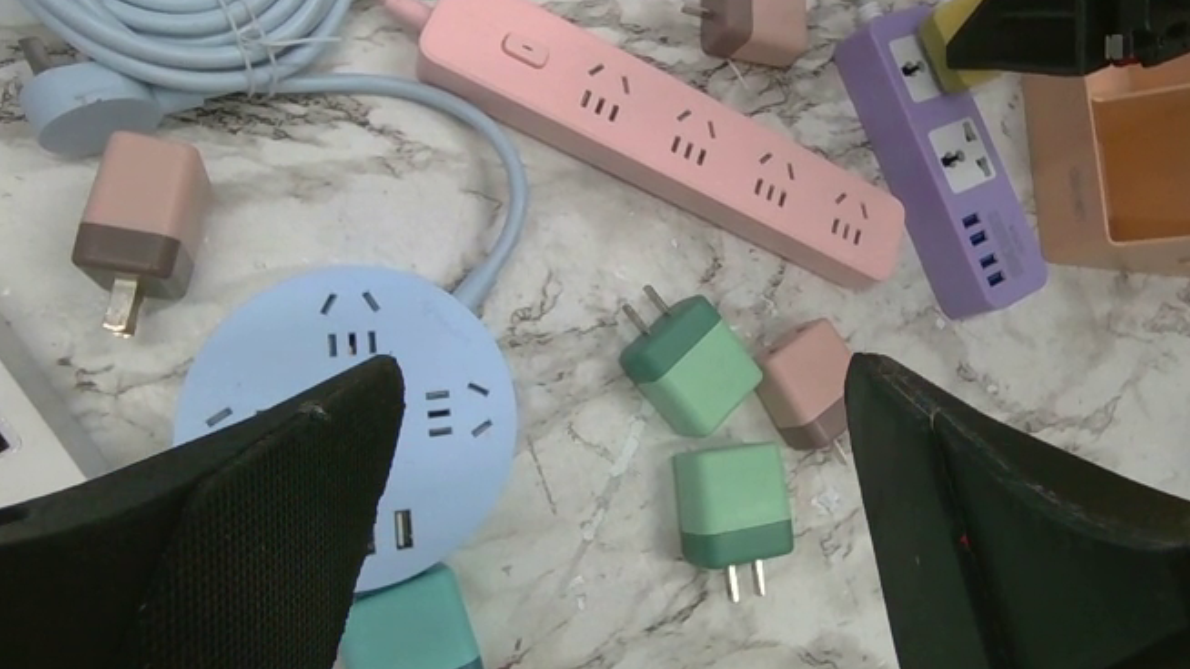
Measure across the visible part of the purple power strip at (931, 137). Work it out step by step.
Physical size ≈ 15.6 cm
Edge pixels: (880, 19), (1004, 308)
Size in the image = √((1004 - 880)² + (308 - 19)²) = 314 px
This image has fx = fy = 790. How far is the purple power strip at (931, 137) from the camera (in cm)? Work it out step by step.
Distance = focal length · physical size / size in the image = 790 · 15.6 / 314 = 39.2 cm
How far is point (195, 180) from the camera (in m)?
0.253
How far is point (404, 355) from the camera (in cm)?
27.2
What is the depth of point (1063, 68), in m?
0.316
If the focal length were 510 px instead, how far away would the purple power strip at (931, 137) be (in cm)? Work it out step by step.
Distance = focal length · physical size / size in the image = 510 · 15.6 / 314 = 25.3 cm
